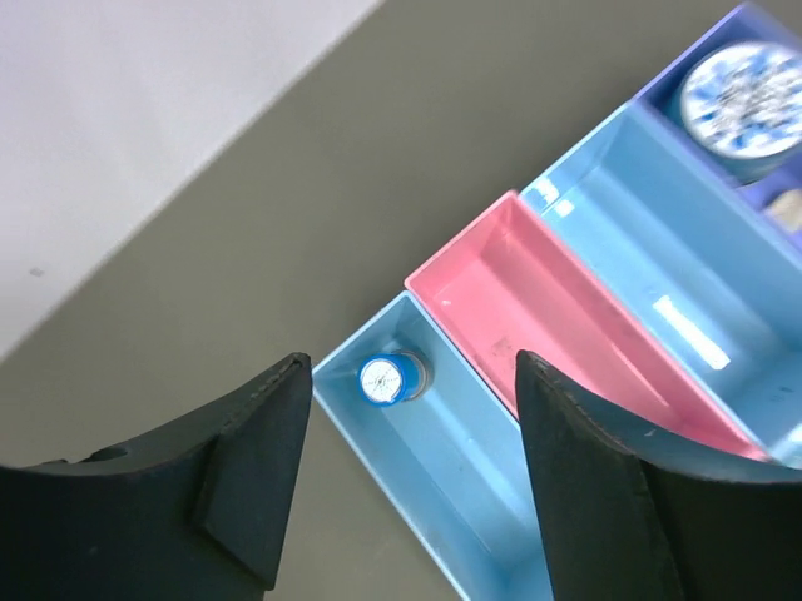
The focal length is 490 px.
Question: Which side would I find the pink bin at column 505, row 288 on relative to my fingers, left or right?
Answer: right

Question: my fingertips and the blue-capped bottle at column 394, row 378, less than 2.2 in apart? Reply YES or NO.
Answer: NO

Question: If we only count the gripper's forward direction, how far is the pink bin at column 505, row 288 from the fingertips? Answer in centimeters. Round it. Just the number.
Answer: 13

